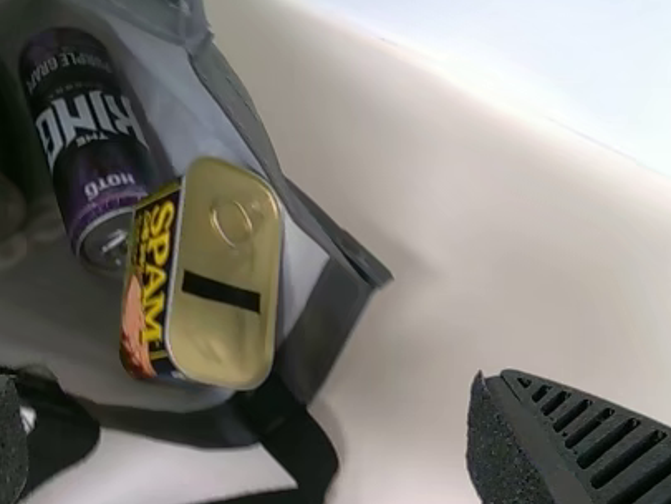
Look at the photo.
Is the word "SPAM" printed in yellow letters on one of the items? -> Yes, it is.
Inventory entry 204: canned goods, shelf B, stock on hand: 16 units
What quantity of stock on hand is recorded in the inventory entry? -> The recorded stock on hand is 16 units.
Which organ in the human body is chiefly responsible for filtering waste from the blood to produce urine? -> The kidney filters waste from the blood to produce urine.
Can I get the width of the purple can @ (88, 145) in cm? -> 5.1 centimeters
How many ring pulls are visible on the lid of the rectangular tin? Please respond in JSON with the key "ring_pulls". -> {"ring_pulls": 1}
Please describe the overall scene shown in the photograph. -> An open grey bag with dark edging and a black strap rests on a pale surface, holding a dark purple beverage can and a rectangular food tin with a gold-coloured lid. Parts of a dark gripper, including a ridged fingertip, appear at the lower edges of the view.
